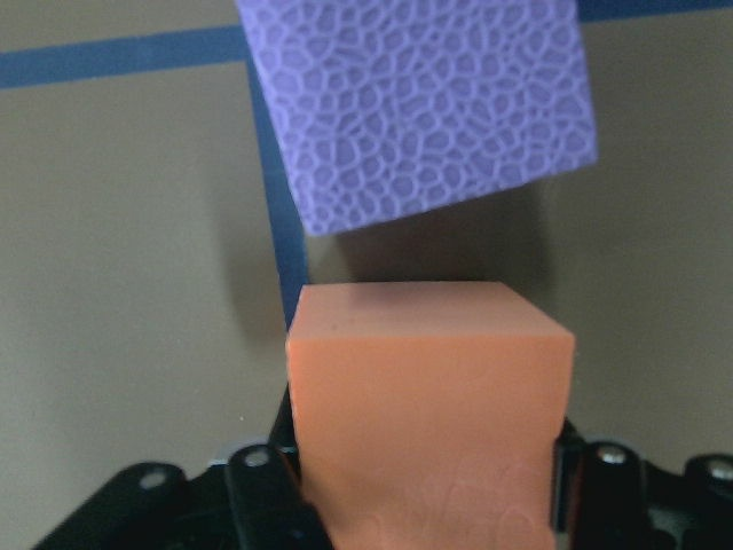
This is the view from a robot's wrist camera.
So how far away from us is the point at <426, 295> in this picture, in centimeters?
15.3 cm.
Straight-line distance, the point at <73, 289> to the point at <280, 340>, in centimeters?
6.8 cm.
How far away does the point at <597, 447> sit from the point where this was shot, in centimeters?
11.1 cm.
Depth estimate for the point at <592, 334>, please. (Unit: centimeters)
18.0 cm.
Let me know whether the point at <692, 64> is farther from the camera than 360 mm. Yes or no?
No.
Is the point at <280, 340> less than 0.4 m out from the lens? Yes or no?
Yes.
